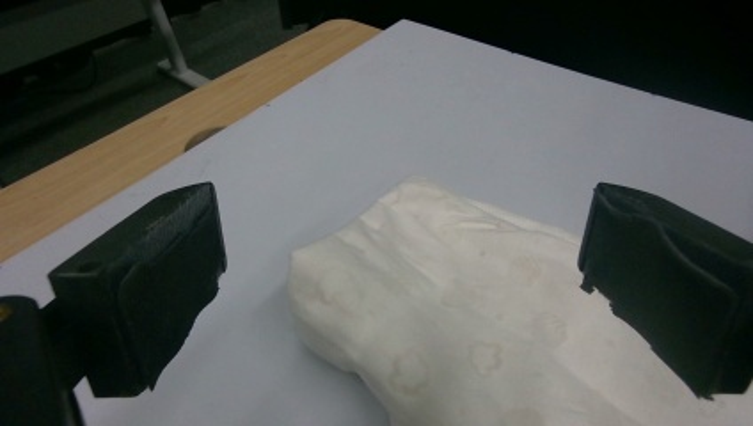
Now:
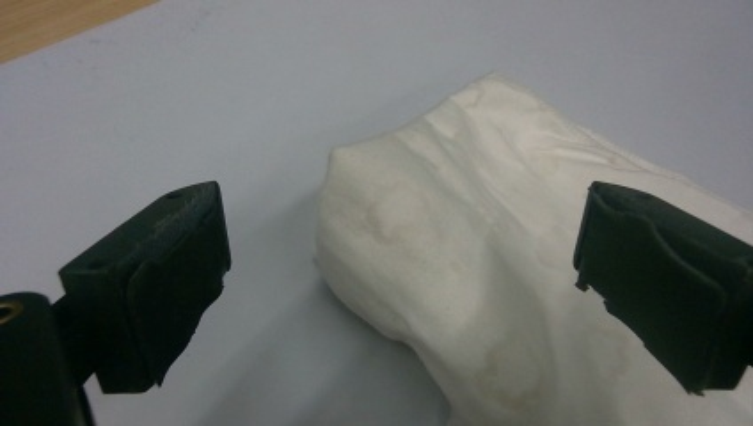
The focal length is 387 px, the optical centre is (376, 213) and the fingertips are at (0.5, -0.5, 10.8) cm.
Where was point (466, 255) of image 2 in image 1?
[380, 305]
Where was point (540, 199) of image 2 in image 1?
[447, 261]
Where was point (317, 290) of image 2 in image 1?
[296, 347]
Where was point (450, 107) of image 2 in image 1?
[378, 207]
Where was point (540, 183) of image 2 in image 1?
[448, 250]
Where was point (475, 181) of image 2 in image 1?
[393, 256]
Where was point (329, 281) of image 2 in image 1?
[302, 338]
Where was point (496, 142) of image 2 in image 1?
[414, 226]
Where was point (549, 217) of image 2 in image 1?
[452, 272]
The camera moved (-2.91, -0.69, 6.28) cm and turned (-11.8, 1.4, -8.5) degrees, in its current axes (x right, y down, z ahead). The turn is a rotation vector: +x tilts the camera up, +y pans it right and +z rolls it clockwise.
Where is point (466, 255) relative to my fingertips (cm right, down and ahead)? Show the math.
Match in image 1: (380, 305)
Lens distortion: small
Without the rotation = (380, 305) rotated by (11.8, -1.4, 8.5) degrees = (363, 223)
Disparity in x = 363 − 466 = -103 px
Pixels from centre = 363 − 376 = -13 px
Depth = (focal length × move right − pixels from centre × move ahead) ÷ disparity = (387 × (-2.91) − (-13) × 6.28) ÷ (-103) = (-1126.17 − (-81.64)) ÷ (-103) = -1044.53 ÷ (-103) = 10.1 cm
Right of the camera = (x − centre x) × depth ÷ focal length = (466 − 376) × 10.1 ÷ 387 = 2.3 cm
Down from the camera = (y − centre y) × depth ÷ focal length = (255 − 213) × 10.1 ÷ 387 = 1.1 cm
Offset = (right, down, depth) − fingertips = (2.3, 1.1, 10.1) − (0.5, -0.5, 10.8) = (1.8, 1.6, -0.7) cm
Would the fingertips close on that exact spot? maybe
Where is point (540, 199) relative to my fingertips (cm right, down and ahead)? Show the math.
Match in image 1: (447, 261)
Lens distortion: small
Without the rotation = (447, 261) rotated by (11.8, -1.4, 8.5) degrees = (435, 190)
Disparity in x = 435 − 540 = -105 px
Pixels from centre = 435 − 376 = 59 px
Depth = (focal length × move right − pixels from centre × move ahead) ÷ disparity = (387 × (-2.91) − 59 × 6.28) ÷ (-105) = (-1126.17 − 370.52) ÷ (-105) = -1496.69 ÷ (-105) = 14.3 cm
Right of the camera = (x − centre x) × depth ÷ focal length = (540 − 376) × 14.3 ÷ 387 = 6.1 cm
Down from the camera = (y − centre y) × depth ÷ focal length = (199 − 213) × 14.3 ÷ 387 = -0.5 cm
Offset = (right, down, depth) − fingertips = (6.1, -0.5, 14.3) − (0.5, -0.5, 10.8) = (5.6, 0.0, 3.5) cm
Would the fingertips close on that exact spot? no
